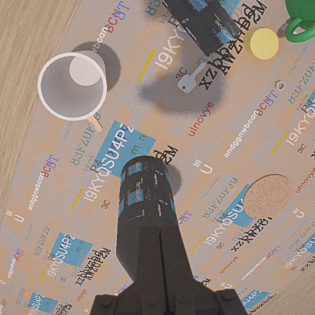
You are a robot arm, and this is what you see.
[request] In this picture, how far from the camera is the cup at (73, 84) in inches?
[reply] 12 inches
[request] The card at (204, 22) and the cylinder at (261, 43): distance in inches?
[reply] 3 inches
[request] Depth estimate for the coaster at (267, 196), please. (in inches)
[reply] 17 inches
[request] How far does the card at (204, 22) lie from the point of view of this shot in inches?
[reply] 12 inches
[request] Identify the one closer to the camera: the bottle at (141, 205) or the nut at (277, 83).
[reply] The bottle
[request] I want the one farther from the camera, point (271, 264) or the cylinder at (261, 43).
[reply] Point (271, 264)
